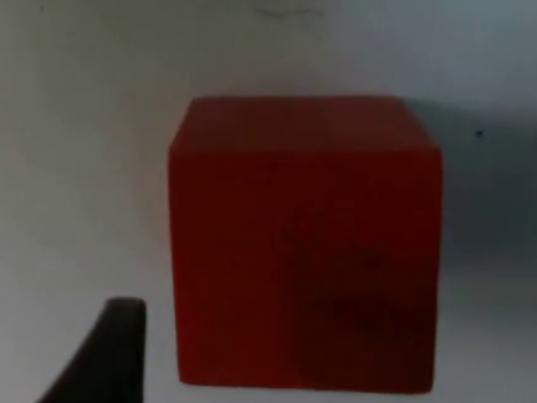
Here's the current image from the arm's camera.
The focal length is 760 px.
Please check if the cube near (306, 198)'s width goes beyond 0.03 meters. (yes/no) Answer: yes
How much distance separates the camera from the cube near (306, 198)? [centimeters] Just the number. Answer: 13.9
